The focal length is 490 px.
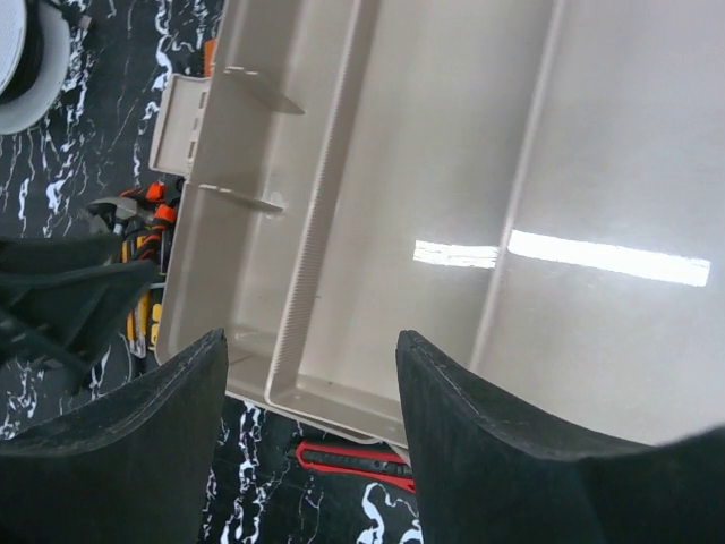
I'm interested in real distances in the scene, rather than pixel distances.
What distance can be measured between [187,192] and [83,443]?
1.216 ft

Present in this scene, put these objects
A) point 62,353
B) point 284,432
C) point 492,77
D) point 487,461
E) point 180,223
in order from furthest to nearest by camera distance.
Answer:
point 284,432, point 180,223, point 492,77, point 62,353, point 487,461

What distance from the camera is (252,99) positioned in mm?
438

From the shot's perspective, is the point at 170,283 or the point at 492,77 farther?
the point at 170,283

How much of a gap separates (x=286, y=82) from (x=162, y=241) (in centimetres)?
21.7

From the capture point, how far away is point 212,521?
51.3 cm

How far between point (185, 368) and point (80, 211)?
1.830ft

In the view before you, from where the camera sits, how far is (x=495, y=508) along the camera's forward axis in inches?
2.72

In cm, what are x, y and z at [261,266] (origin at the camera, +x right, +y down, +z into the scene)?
(-9.9, -0.5, 47.2)

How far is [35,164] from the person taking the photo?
0.591m

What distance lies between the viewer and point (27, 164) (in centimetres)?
59.5

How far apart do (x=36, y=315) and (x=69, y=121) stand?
1.341ft

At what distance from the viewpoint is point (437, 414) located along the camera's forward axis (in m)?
0.100

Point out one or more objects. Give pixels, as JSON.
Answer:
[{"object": "trays", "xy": [560, 137]}]

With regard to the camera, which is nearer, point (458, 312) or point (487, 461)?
point (487, 461)

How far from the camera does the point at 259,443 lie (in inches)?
19.74

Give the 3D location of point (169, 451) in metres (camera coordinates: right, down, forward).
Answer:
(-0.036, 0.033, 0.087)

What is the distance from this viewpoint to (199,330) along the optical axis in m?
0.442
